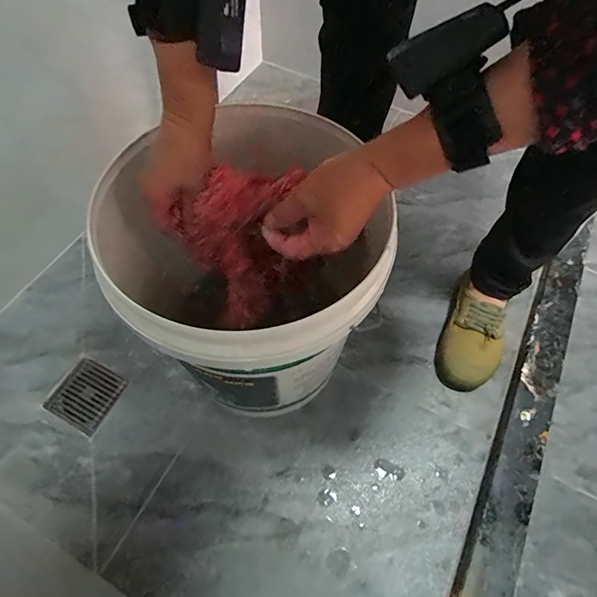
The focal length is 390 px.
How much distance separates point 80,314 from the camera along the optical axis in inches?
26.83

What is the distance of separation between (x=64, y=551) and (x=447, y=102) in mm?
654

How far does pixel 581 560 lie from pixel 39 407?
2.617ft

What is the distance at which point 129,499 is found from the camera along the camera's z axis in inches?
21.38

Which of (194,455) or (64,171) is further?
(64,171)

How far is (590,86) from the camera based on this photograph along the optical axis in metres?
0.22

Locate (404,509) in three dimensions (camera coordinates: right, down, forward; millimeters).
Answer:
(149, 296, 552)

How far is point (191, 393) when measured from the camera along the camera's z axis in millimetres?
620

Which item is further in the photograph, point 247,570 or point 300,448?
point 300,448

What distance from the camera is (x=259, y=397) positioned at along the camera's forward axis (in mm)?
522

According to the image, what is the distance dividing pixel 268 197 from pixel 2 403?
0.55 metres

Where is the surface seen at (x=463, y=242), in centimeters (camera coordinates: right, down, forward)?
(32.6, -11.1, 77.5)

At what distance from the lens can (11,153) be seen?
59.9cm

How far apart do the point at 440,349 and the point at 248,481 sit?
36.7 centimetres

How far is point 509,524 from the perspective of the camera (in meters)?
0.52

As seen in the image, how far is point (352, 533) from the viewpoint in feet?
1.75

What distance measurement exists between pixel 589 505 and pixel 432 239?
1.623 feet

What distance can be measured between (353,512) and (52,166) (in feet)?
2.38

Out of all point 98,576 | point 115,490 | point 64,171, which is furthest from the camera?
point 64,171

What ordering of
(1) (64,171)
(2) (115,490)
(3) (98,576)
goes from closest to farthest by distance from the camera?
(3) (98,576) → (2) (115,490) → (1) (64,171)

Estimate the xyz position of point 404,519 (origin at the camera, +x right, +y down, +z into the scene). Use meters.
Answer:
(0.147, 0.307, 0.546)

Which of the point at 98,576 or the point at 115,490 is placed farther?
the point at 115,490

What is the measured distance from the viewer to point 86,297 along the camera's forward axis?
69.7cm
